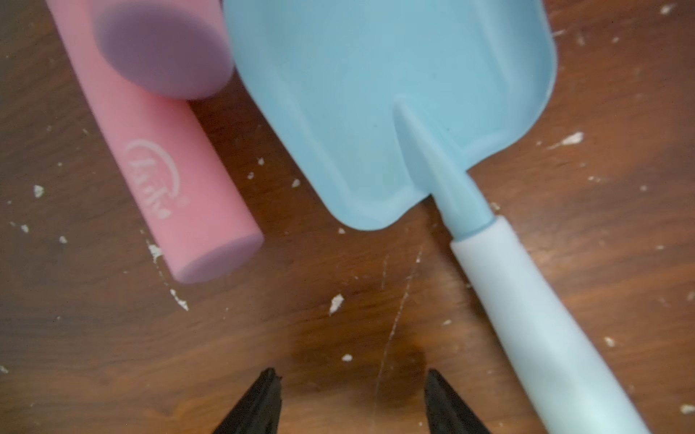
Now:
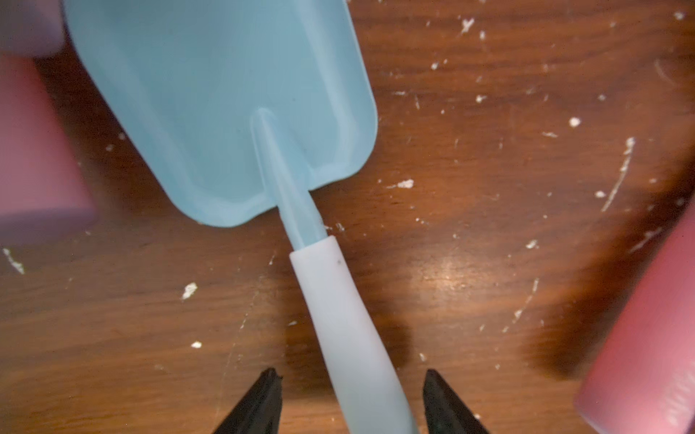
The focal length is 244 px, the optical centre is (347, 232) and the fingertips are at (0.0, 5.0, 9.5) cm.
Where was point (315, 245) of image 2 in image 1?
[484, 228]
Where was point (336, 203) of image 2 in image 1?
[489, 179]
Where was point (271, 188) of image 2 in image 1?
[418, 178]
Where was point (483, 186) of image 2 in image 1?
[680, 118]
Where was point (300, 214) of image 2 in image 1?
[463, 197]
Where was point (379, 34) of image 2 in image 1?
out of view
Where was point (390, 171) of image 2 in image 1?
[551, 129]
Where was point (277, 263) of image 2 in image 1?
[425, 259]
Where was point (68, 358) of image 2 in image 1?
[230, 383]
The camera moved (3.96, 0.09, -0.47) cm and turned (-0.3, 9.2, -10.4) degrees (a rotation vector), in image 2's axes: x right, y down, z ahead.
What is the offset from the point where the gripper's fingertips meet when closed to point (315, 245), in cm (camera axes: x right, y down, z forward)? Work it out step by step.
Same point in image 1: (484, 228)
Lens distortion: small
Corrected for the turn = (484, 228) rotated by (0.3, -9.2, 10.4) degrees = (435, 247)
Parallax in x = 435 - 315 = 120 px
Pixels from centre = 435 - 347 = 88 px
Depth = (focal length * move right - pixels from centre * move ahead) / parallax = (244 * 3.96 - 88 * (-0.47)) / 120 = (966.24 - (-41.36)) / 120 = 1007.6 / 120 = 8.4 cm
Right of the camera = (x - centre x) * depth / focal length = (315 - 347) * 8.4 / 244 = -1.1 cm
Down from the camera = (y - centre y) * depth / focal length = (245 - 232) * 8.4 / 244 = 0.4 cm
From the fingertips = (right, down, depth) - fingertips = (-1.1, 0.4, 8.4) - (0.0, 5.0, 9.5) = (-1.1, -4.6, -1.1) cm
If I closed now, would that point be between the fingertips? no
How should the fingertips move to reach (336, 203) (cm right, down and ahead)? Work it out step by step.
Same point in image 1: (489, 179)
Lens distortion: small
Corrected for the turn = (489, 179) rotated by (0.3, -9.2, 10.4) degrees = (447, 203)
Parallax in x = 447 - 336 = 111 px
Pixels from centre = 447 - 347 = 100 px
Depth = (focal length * move right - pixels from centre * move ahead) / parallax = (244 * 3.96 - 100 * (-0.47)) / 111 = (966.24 - (-47)) / 111 = 1013.24 / 111 = 9.1 cm
Right of the camera = (x - centre x) * depth / focal length = (336 - 347) * 9.1 / 244 = -0.4 cm
Down from the camera = (y - centre y) * depth / focal length = (203 - 232) * 9.1 / 244 = -1.1 cm
From the fingertips = (right, down, depth) - fingertips = (-0.4, -1.1, 9.1) - (0.0, 5.0, 9.5) = (-0.4, -6.1, -0.4) cm
If I closed now, would that point be between the fingertips? no
